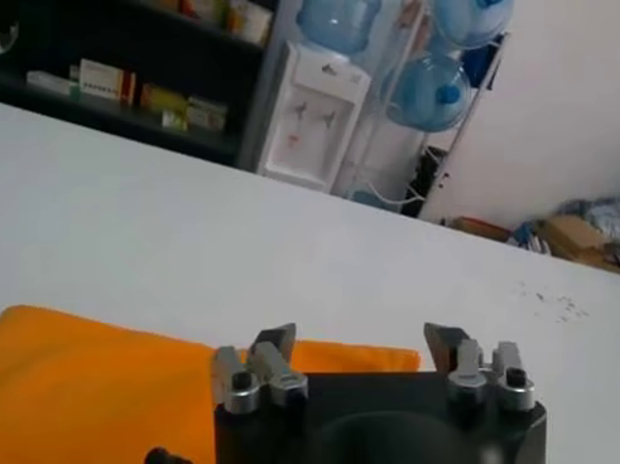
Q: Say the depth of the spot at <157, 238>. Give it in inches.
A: roughly 15.4 in
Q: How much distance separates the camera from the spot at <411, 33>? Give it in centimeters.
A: roughly 140.7 cm
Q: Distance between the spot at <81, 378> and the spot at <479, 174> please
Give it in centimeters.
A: roughly 212.6 cm
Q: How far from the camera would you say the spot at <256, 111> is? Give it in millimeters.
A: roughly 1546 mm
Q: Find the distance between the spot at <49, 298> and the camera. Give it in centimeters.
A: roughly 29.7 cm
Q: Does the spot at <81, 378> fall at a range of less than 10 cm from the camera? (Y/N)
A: N
